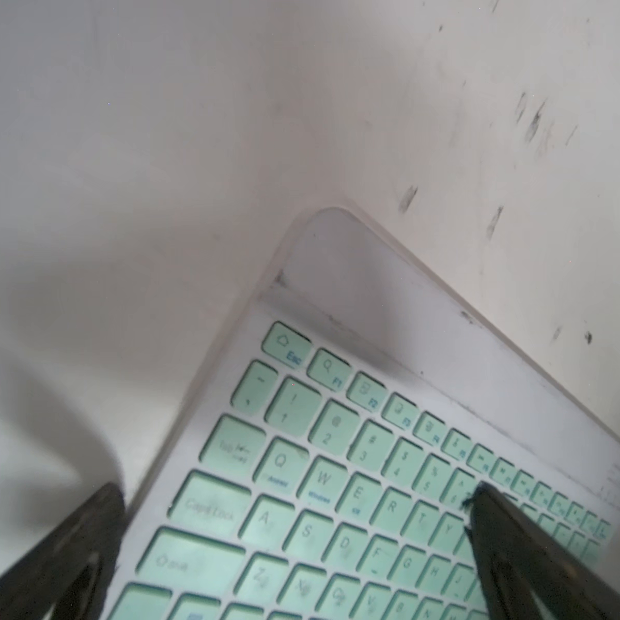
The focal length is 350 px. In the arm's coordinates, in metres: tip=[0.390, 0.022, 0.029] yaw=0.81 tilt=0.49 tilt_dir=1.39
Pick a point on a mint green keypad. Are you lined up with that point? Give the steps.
Mint green keypad: pixel (338, 422)
Spot straight below the gripper: (276, 464)
Error right in the picture ≈ 0.022 m
Error up in the picture ≈ 0.009 m
Picture right, in the arm's axes = (cos(yaw), sin(yaw)) = (cos(0.81), sin(0.81)) = (0.689, 0.724)
Picture up, in the arm's axes = (-sin(yaw), cos(yaw)) = (-0.724, 0.689)
Move = error right × picture right + error up × picture up = 0.022 × (0.689, 0.724) + 0.009 × (-0.724, 0.689) = (0.009, 0.022) m
Target = tip + move = (0.390, 0.022) + (0.009, 0.022) = (0.399, 0.044) m
Distance to move = √(0.009² + 0.022²) = 0.024 m
Lined up (within 0.02 m)? 0.024 ≥ 0.02, so no
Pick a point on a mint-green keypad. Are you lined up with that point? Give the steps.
Mint-green keypad: pixel (286, 345)
Spot straight below the gripper: (276, 464)
Error right in the picture ≈ 0.004 m
Error up in the picture ≈ 0.037 m
Picture right, in the arm's axes = (cos(yaw), sin(yaw)) = (cos(0.81), sin(0.81)) = (0.689, 0.724)
Picture up, in the arm's axes = (-sin(yaw), cos(yaw)) = (-0.724, 0.689)
Move = error right × picture right + error up × picture up = 0.004 × (0.689, 0.724) + 0.037 × (-0.724, 0.689) = (-0.024, 0.028) m
Target = tip + move = (0.390, 0.022) + (-0.024, 0.028) = (0.366, 0.050) m
Distance to move = √((-0.024)² + 0.028²) = 0.037 m
Lined up (within 0.02 m)? 0.037 ≥ 0.02, so no
